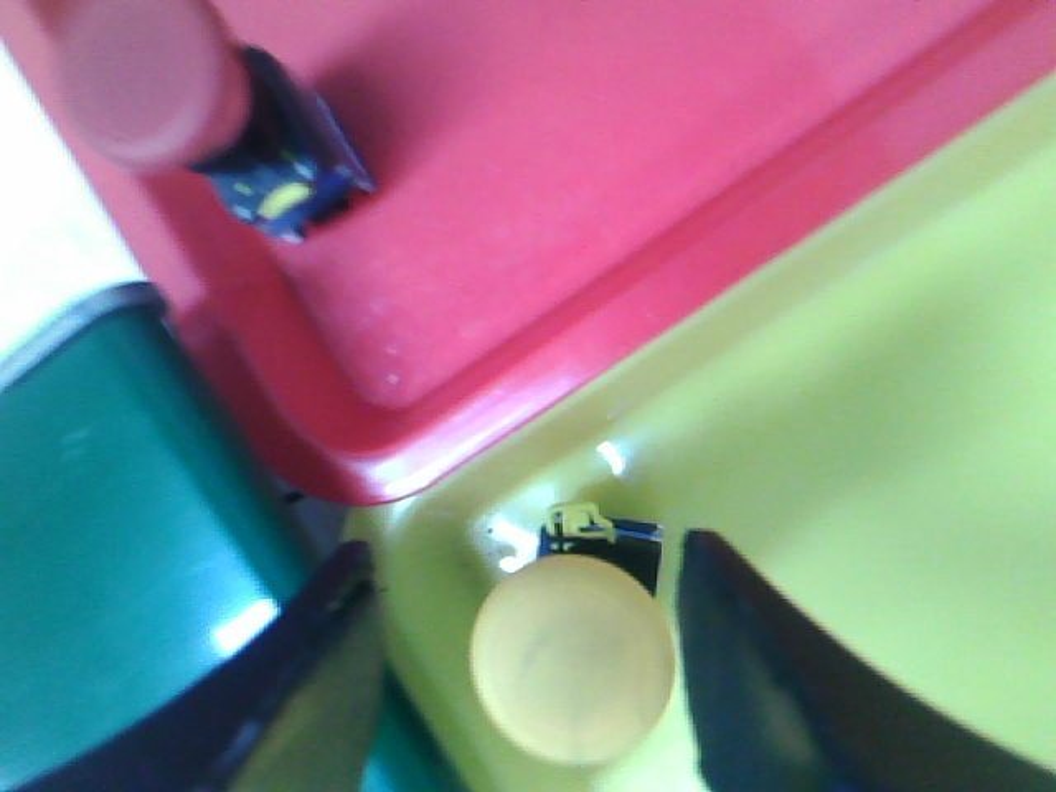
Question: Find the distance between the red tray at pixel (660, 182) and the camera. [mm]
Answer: 218 mm

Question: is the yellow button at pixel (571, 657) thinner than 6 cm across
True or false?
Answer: True

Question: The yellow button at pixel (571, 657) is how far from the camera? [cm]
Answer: 15.0 cm

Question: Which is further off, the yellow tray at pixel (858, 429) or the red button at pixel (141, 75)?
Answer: The yellow tray

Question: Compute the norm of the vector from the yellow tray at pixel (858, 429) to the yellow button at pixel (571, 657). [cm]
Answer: 10.5 cm

